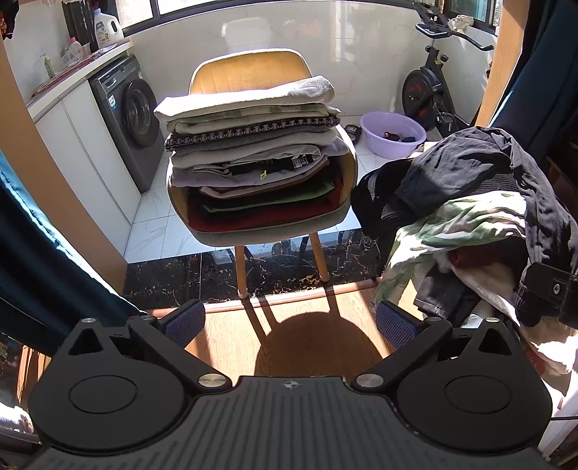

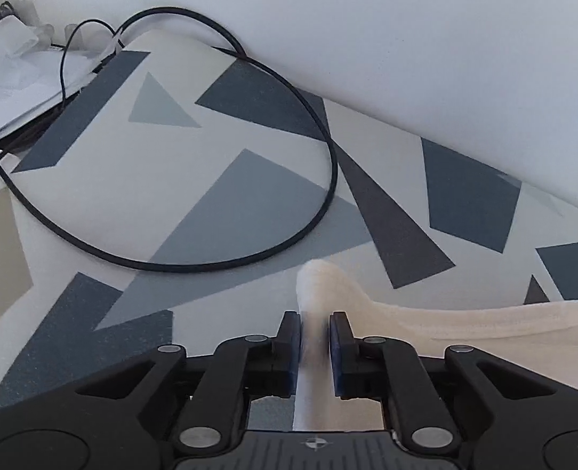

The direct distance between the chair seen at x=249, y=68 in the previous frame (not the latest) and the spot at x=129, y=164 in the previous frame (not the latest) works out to 0.951 metres.
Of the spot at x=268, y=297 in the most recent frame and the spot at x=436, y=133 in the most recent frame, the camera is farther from the spot at x=436, y=133 in the most recent frame.
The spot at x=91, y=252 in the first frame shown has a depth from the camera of 0.873 metres.
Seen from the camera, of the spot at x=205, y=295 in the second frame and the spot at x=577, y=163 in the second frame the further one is the spot at x=577, y=163 in the second frame.
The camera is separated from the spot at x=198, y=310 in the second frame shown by 0.188 metres.
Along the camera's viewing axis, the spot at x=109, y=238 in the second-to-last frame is 1.072 metres out.
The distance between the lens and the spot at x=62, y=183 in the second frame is 0.217 metres.
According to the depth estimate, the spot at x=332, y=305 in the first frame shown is 0.994 metres from the camera.
